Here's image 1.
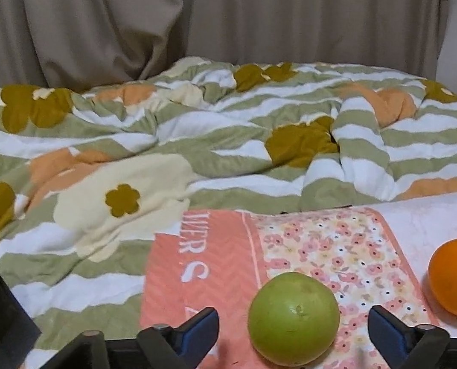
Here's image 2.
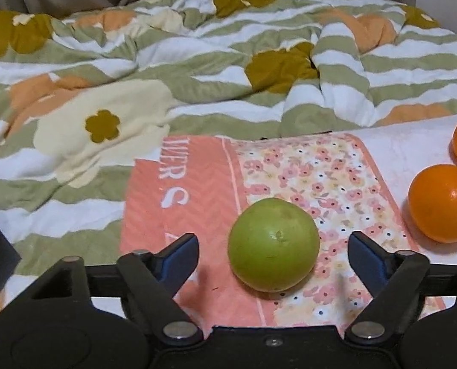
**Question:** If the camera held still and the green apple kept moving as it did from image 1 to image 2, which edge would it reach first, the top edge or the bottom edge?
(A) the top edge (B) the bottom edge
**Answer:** (A) the top edge

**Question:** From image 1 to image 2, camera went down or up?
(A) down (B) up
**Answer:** (A) down

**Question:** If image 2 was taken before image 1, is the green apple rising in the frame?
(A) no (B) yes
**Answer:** (A) no

